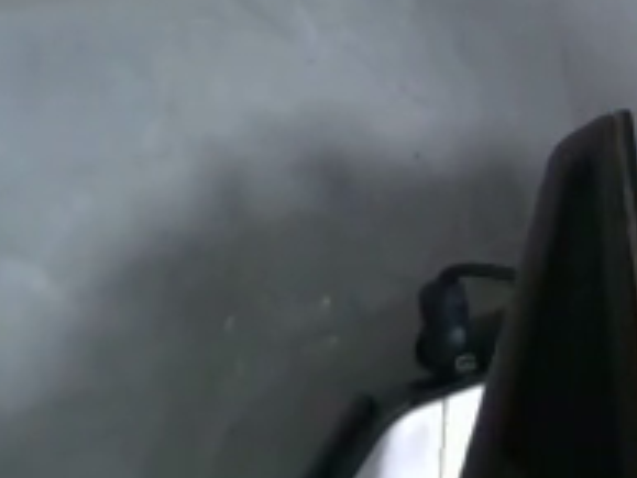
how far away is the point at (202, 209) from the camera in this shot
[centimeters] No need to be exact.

71 cm, roughly.

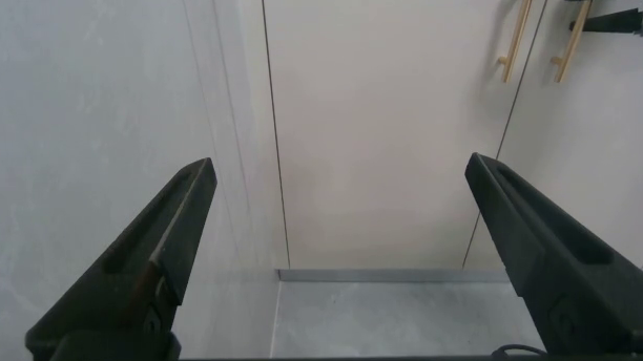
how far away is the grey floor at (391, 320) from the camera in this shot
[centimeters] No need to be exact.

79 cm, roughly.

